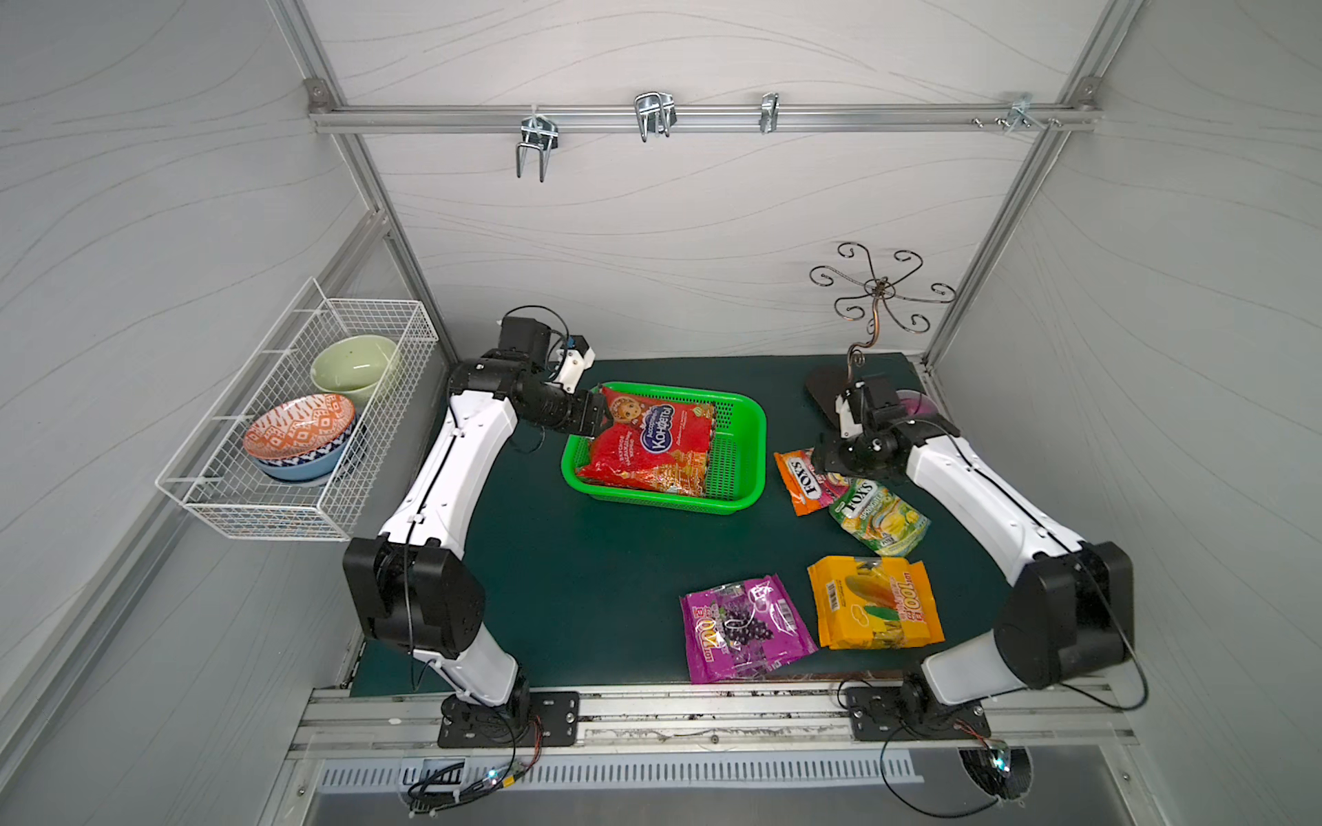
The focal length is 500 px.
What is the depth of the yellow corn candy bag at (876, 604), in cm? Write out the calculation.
Edges: (868, 558), (883, 649)
Real size ≈ 14.3 cm
Size in the image = √((883 − 868)² + (649 − 558)²) = 92 px
Depth = focal length × real size ÷ size in the image = 500 × 14.3 ÷ 92 = 77.7 cm
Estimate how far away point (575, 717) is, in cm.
74.8
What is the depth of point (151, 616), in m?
0.552
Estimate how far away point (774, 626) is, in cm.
78.9
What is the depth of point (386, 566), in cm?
46.2
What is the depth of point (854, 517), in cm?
94.3
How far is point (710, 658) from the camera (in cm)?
75.8
